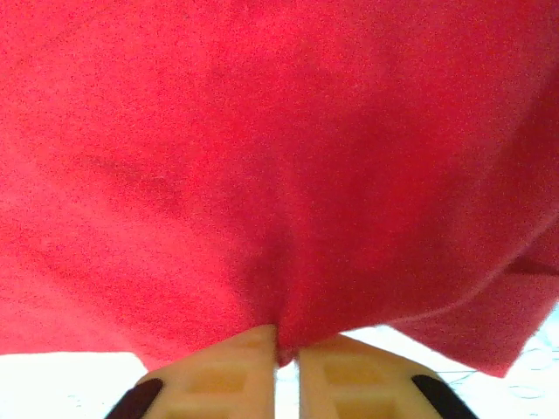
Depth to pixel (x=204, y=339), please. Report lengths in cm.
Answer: 11.3 cm
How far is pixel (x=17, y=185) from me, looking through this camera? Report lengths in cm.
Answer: 10.8 cm
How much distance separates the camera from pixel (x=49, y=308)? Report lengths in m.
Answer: 0.122 m
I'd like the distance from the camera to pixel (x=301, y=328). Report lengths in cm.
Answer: 8.5 cm
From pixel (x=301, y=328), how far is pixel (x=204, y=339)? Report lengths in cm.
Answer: 4.4 cm
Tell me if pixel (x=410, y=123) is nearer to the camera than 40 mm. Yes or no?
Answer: No
